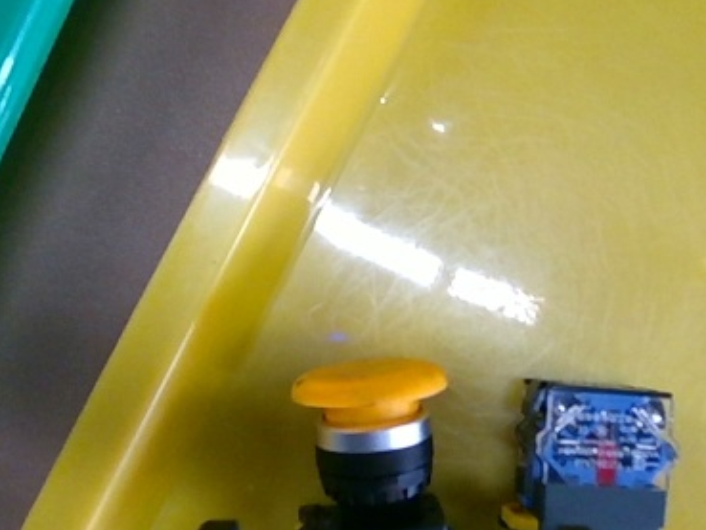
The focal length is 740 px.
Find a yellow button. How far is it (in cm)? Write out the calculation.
Position in the image: (358, 393)
Endpoints: (291, 393), (437, 393)
Span in pixels = 437 - 291 = 146 px
True span ≈ 3.5 cm
Depth = focal length · true span / span in pixels = 740 · 3.5 / 146 = 17.7 cm
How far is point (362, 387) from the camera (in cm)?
17.6
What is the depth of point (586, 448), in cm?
18.6
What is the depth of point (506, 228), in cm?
21.1
